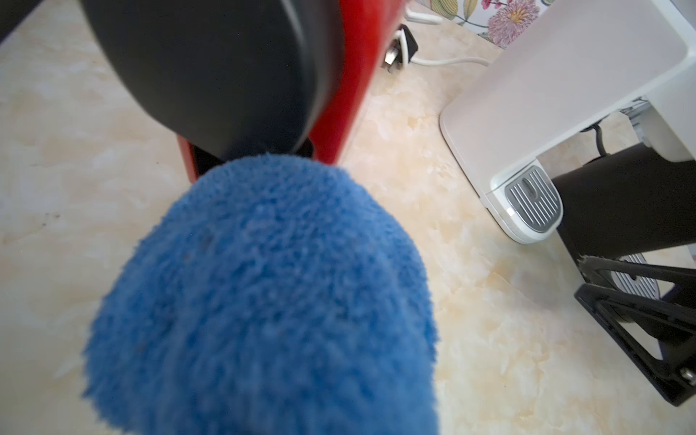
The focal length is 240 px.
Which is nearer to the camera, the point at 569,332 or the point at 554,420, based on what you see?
the point at 554,420

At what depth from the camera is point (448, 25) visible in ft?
1.440

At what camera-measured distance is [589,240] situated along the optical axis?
0.321 meters

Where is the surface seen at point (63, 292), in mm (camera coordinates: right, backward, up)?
(-179, -155, -48)

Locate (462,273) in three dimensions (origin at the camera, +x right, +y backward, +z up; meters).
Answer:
(0.128, -0.265, -0.063)

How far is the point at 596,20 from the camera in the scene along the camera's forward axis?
0.191 metres

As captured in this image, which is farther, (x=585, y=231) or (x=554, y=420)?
(x=585, y=231)

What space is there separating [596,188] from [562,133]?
148 mm

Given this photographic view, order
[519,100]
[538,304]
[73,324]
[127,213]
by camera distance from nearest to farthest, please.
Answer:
[73,324]
[127,213]
[519,100]
[538,304]

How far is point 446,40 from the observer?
420mm

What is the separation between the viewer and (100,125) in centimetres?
19.3

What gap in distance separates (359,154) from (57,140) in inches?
9.67

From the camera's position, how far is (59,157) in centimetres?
17.7

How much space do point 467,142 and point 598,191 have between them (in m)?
0.177

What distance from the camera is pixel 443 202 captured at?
0.289 m

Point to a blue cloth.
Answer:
[263, 294]

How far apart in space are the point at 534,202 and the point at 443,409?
253 mm

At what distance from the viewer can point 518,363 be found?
0.254 metres
